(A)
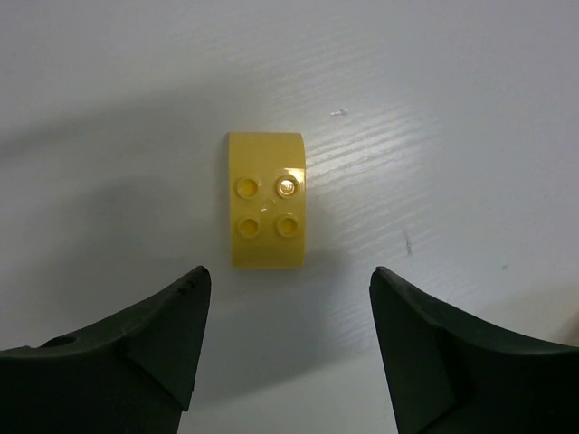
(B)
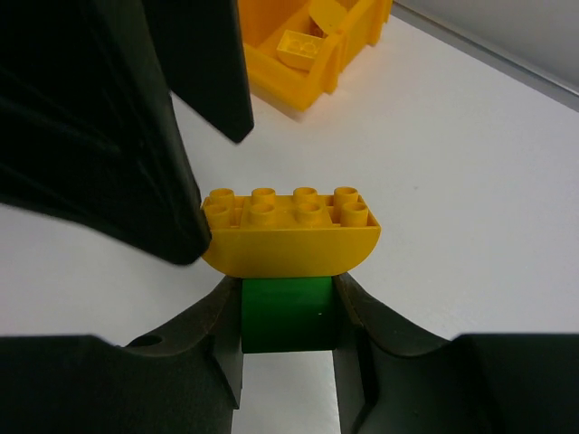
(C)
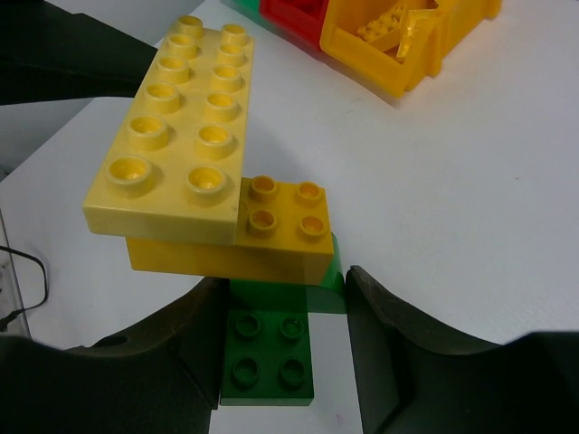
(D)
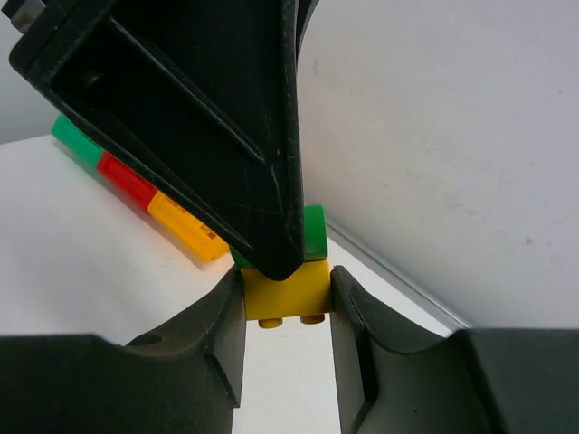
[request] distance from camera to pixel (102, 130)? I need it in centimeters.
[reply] Around 8.8 cm
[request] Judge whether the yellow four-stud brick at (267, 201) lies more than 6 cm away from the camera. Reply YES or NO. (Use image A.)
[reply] YES
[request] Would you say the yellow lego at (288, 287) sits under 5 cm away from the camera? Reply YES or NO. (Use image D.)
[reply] NO
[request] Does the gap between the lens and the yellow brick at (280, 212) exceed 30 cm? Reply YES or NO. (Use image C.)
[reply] NO
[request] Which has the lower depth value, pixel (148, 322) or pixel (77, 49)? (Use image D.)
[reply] Pixel (77, 49)
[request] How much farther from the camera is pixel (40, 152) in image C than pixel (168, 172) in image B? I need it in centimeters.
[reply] 48.9 cm
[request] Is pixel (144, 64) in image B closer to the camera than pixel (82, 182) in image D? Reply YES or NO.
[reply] YES
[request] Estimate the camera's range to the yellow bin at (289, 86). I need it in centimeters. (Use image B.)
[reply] Around 34.5 cm
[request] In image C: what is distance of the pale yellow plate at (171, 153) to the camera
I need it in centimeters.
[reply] Around 8.7 cm
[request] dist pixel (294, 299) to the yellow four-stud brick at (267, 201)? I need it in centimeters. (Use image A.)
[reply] Around 5.7 cm
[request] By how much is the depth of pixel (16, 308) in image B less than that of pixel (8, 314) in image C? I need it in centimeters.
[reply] 13.6 cm
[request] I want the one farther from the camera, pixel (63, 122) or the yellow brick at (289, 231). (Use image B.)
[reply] The yellow brick at (289, 231)
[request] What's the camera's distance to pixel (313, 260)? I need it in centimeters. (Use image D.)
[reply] Around 12.9 cm
